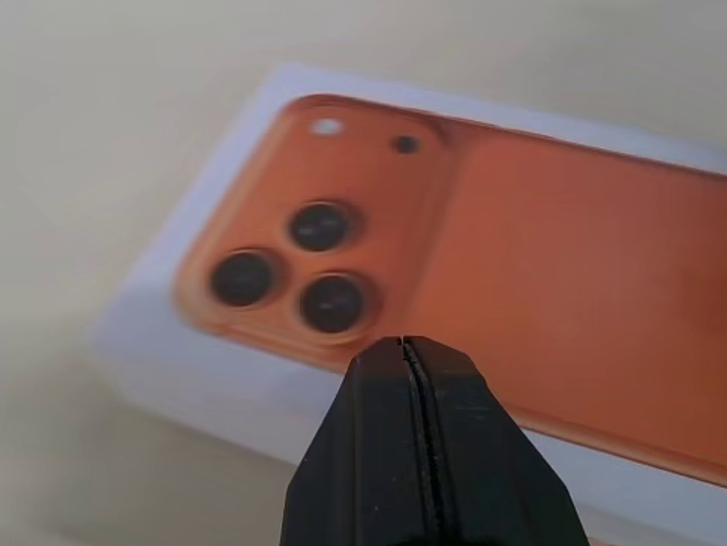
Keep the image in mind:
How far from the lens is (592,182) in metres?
0.13

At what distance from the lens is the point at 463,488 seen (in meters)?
0.06

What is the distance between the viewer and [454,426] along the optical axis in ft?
0.22

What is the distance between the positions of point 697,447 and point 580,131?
77mm

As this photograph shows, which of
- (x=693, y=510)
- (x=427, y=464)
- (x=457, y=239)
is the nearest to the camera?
(x=427, y=464)

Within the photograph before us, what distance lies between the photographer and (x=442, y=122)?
146mm

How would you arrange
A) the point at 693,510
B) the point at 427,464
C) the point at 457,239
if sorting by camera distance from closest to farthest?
1. the point at 427,464
2. the point at 693,510
3. the point at 457,239

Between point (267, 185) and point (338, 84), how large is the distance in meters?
0.04

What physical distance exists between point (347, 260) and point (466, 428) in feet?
0.20

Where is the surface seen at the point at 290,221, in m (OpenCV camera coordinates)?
(-0.016, -0.011, 0.128)

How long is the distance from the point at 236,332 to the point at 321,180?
0.04 m

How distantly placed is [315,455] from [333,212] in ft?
0.23

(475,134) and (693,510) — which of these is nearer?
(693,510)

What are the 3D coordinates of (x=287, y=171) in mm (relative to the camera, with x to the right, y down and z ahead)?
(-18, -23, 137)

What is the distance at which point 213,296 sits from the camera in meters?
0.12

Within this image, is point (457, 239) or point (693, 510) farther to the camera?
point (457, 239)

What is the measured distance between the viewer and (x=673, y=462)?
3.71 inches

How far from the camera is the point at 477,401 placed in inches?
2.81

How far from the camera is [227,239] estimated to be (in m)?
0.13

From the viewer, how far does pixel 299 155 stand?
0.14 m

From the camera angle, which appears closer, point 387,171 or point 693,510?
point 693,510

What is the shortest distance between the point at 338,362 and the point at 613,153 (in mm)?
81

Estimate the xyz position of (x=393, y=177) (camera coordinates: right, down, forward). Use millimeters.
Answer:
(7, -21, 136)
